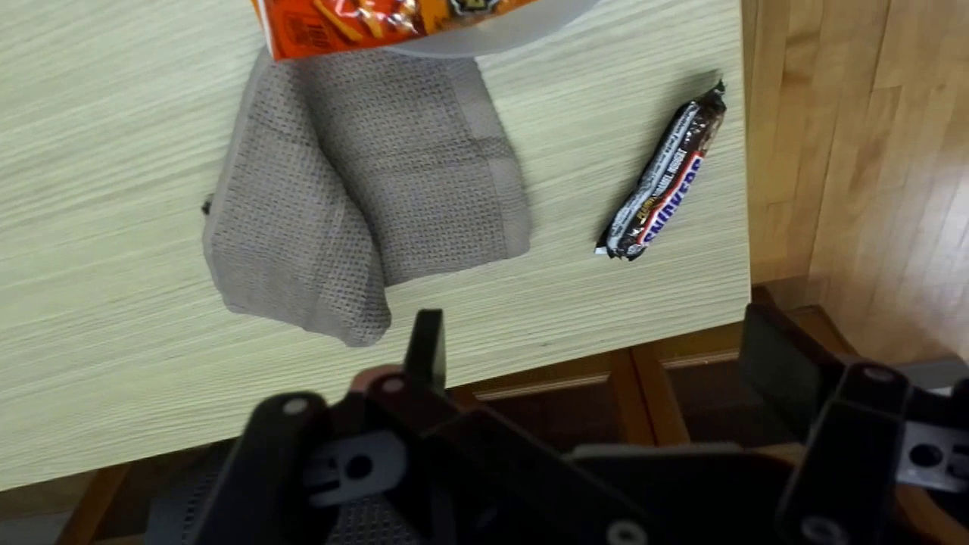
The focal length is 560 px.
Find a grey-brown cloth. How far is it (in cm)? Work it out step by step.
Location: (368, 199)
Opposite edges: (218, 183), (527, 213)
Size in the image = √((527 − 218)² + (213 − 183)²) = 310 px
Real size ≈ 19.7 cm
Depth = focal length × real size / size in the image = 560 × 19.7 / 310 = 35.6 cm
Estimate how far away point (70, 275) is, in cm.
44.6
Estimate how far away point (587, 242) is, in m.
0.41
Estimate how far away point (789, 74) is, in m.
1.00
